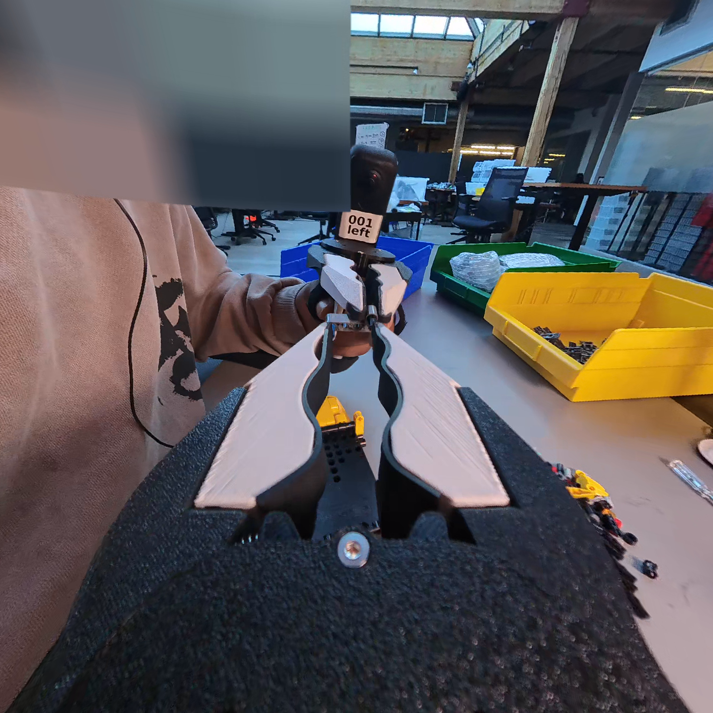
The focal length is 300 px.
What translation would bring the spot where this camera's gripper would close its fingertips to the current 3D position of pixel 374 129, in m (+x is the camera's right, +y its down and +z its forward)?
(0.117, -1.496, 1.837)

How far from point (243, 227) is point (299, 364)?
5208 millimetres

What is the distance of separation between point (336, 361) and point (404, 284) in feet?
0.41

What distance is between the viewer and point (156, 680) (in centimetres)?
3.8

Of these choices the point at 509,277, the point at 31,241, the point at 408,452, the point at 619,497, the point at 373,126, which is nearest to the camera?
the point at 408,452

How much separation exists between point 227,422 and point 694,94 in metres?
6.41

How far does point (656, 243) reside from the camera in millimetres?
4230

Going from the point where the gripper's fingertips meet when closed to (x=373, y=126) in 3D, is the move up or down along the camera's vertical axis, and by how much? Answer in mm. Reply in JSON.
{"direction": "up", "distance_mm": 1512}

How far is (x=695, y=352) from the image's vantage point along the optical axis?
32.6 cm

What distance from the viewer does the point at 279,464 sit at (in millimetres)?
70

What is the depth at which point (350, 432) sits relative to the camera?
0.883ft

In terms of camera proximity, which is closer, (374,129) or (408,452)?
(408,452)

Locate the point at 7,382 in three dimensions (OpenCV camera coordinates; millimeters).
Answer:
(-173, 13, 149)

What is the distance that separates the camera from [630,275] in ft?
1.64

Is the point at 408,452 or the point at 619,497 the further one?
the point at 619,497

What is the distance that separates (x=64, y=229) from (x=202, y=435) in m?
0.20

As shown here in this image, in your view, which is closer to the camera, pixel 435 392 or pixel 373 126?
pixel 435 392

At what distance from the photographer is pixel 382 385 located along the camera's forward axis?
10.6 cm

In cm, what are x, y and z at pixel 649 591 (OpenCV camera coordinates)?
(18.6, 15.0, 19.1)

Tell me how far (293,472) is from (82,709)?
41mm

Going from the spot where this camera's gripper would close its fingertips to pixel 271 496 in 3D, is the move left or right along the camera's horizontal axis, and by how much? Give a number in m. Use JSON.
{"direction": "left", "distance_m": 0.018}

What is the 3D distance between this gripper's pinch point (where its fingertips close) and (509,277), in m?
0.42

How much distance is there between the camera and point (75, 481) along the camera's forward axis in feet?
0.57

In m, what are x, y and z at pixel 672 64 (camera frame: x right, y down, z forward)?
(4.159, -3.836, 3.934)

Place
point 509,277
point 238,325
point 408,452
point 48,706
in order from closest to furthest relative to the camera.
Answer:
point 48,706, point 408,452, point 238,325, point 509,277

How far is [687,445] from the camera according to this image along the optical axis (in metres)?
0.30

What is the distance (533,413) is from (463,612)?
348 mm
